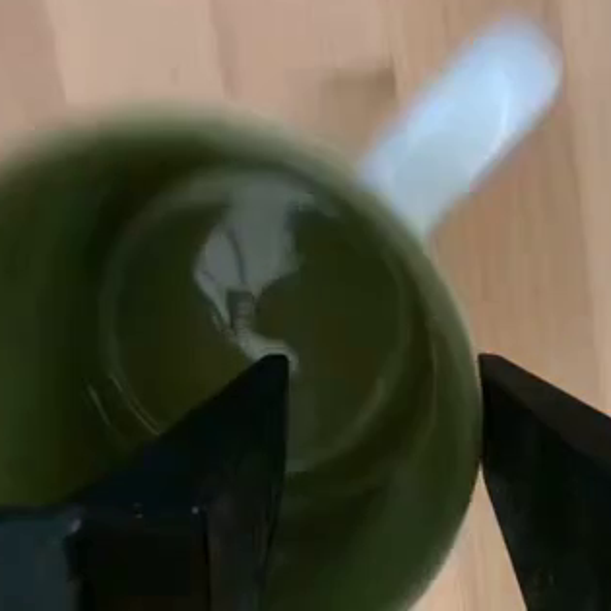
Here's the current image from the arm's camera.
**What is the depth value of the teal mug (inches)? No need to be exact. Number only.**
7

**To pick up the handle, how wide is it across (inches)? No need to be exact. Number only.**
1

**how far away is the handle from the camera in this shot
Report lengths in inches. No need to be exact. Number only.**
7

